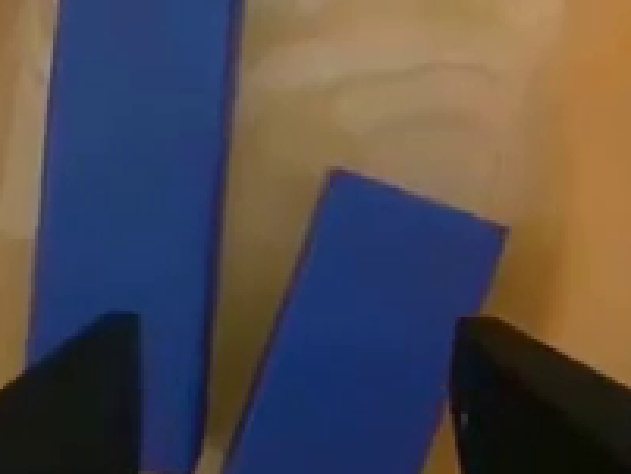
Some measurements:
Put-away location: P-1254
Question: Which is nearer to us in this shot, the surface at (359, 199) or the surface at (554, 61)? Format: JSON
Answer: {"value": "surface at (359, 199)"}

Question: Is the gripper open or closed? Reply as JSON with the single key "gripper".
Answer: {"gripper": "open"}

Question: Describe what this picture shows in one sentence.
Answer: Two blue rectangular blocks lie on a pale wood-grained surface, with dark, blurry gripper fingers at the lower left and lower right.

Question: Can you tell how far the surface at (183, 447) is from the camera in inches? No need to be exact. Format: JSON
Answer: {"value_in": 5}

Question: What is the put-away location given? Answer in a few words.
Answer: P-1254

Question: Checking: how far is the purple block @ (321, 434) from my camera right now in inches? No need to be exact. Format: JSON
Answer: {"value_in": 5}

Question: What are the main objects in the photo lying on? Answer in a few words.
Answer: A wood-grained surface

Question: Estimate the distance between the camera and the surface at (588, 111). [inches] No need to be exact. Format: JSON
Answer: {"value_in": 6}

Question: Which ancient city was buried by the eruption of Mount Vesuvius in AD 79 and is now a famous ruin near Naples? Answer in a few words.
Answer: Pompeii

